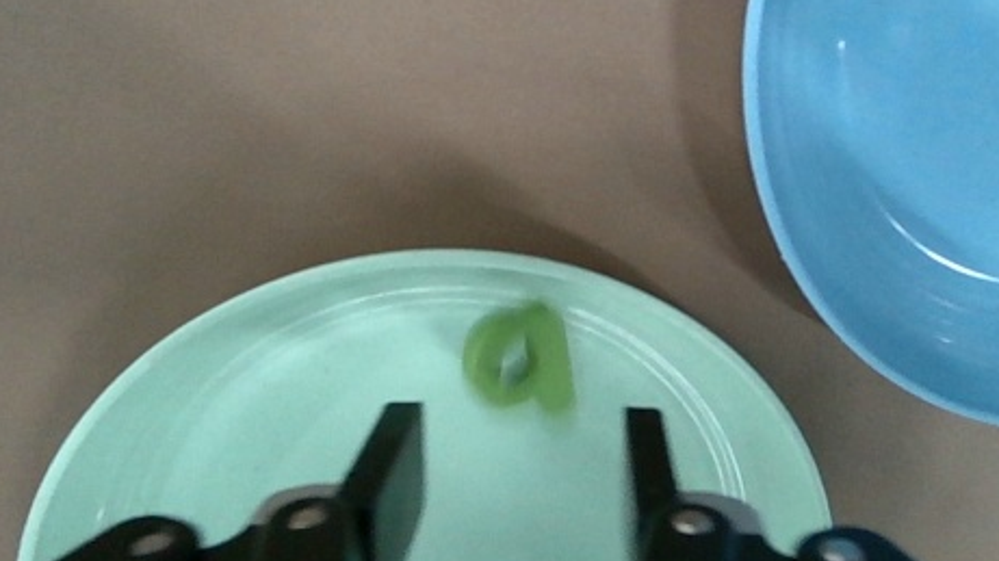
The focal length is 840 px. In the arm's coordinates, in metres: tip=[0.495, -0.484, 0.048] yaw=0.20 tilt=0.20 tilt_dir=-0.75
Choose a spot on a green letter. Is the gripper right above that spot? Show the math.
Green letter: pixel (516, 358)
Where the gripper would land: (510, 361)
Offset right in the picture ≈ 0.001 m
Offset up in the picture ≈ 0.000 m
Picture right, in the arm's axes = (cos(yaw), sin(yaw)) = (cos(0.20), sin(0.20)) = (0.980, 0.199)
Picture up, in the arm's axes = (-sin(yaw), cos(yaw)) = (-0.199, 0.980)
Move = offset right × picture right + offset up × picture up = 0.001 × (0.980, 0.199) + 0.000 × (-0.199, 0.980) = (0.001, 0.000) m
Goal = tip + move = (0.495, -0.484) + (0.001, 0.000) = (0.496, -0.484) m
Length of the move = √(0.001² + 0.000²) = 0.001 m
Lined up (within 0.02 m)? 0.001 < 0.02, so yes
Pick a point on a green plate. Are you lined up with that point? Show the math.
Green plate: pixel (200, 390)
Where the gripper would land: (510, 361)
Offset right in the picture ≈ -0.075 m
Offset up in the picture ≈ 0.000 m
Picture right, in the arm's axes = (cos(yaw), sin(yaw)) = (cos(0.20), sin(0.20)) = (0.980, 0.199)
Picture up, in the arm's axes = (-sin(yaw), cos(yaw)) = (-0.199, 0.980)
Move = offset right × picture right + offset up × picture up = -0.075 × (0.980, 0.199) + 0.000 × (-0.199, 0.980) = (-0.073, -0.015) m
Goal = tip + move = (0.495, -0.484) + (-0.073, -0.015) = (0.422, -0.499) m
Length of the move = √((-0.073)² + (-0.015)²) = 0.075 m
Lined up (within 0.02 m)? 0.075 ≥ 0.02, so no
